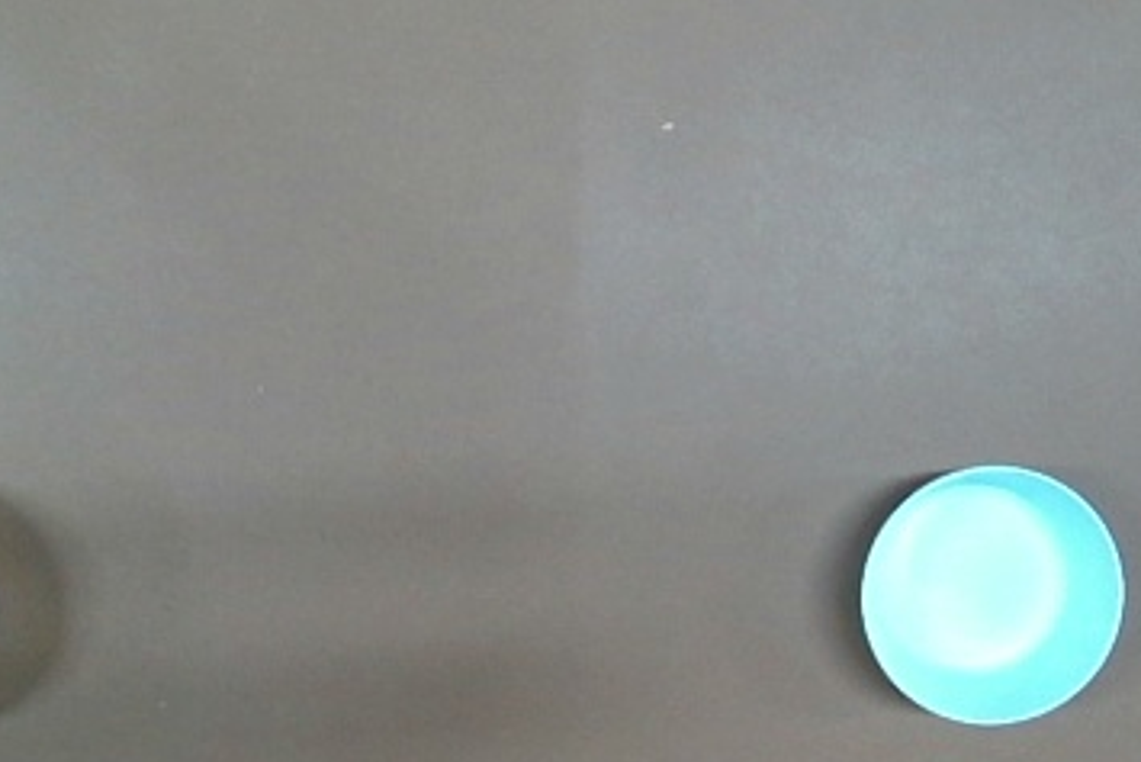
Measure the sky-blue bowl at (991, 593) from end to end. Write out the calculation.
Real span: about 12.2 cm
Edges: (859, 596), (1126, 596)
Span in the image = 1126 - 859 = 267 px
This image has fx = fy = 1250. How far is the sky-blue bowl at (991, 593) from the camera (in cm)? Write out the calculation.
Distance from the camera = focal length * real span / span in the image = 1250 * 12.2 / 267 = 57.1 cm
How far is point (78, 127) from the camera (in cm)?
59.2
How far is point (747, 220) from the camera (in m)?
0.59
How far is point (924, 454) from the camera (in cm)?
60.1
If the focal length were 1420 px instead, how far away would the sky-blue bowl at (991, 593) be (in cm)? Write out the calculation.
Distance from the camera = focal length * real span / span in the image = 1420 * 12.2 / 267 = 64.9 cm
